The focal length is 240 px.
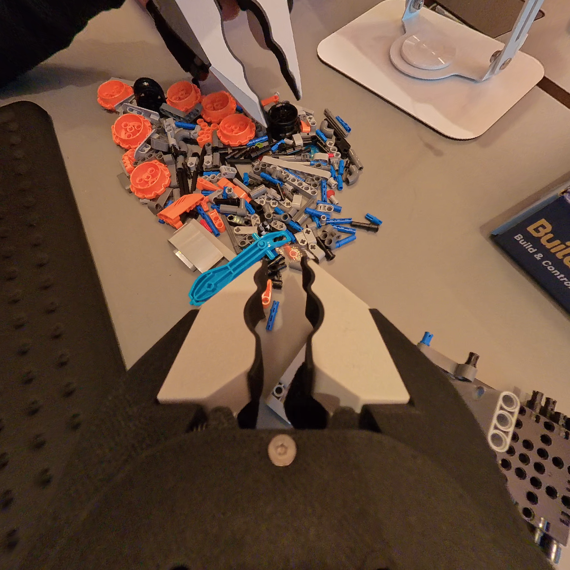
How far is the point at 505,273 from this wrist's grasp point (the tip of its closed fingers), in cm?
18.7

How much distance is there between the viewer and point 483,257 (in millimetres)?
204

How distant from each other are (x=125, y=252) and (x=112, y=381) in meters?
0.111

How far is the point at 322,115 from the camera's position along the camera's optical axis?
26.6 cm

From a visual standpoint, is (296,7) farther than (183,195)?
Yes

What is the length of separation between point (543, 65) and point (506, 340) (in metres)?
0.340

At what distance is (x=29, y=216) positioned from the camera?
0.209 m

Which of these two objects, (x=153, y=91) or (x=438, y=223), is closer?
(x=438, y=223)

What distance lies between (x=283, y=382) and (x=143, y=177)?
0.228 m

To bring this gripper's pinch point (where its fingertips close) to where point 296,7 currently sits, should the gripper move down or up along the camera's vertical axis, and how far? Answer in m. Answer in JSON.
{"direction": "up", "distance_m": 0.374}

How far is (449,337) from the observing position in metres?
0.183

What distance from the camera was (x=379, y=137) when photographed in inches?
9.95

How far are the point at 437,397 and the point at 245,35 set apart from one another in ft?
1.488

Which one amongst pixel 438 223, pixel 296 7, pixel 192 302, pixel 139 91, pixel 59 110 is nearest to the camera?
pixel 192 302

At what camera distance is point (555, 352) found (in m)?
0.177

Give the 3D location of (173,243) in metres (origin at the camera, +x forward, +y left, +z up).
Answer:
(0.198, 0.092, 0.034)

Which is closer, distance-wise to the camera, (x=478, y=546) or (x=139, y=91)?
(x=478, y=546)

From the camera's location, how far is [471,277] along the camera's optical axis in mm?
198

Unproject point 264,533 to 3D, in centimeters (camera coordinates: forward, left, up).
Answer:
(3.9, 0.3, -4.1)

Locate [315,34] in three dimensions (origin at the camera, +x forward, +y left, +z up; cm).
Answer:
(31.4, -4.0, 32.9)

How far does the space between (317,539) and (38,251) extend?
0.271 metres

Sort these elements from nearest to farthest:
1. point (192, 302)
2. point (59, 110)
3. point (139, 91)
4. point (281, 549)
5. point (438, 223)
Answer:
point (281, 549), point (192, 302), point (438, 223), point (139, 91), point (59, 110)

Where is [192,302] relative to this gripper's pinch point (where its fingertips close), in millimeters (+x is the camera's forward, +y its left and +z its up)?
(40, 75, -29)

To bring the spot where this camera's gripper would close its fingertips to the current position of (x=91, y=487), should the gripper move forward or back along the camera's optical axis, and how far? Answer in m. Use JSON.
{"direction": "back", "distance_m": 0.105}

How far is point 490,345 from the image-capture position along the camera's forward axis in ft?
0.591

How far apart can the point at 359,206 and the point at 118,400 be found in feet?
0.737

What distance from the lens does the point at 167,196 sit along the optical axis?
227mm
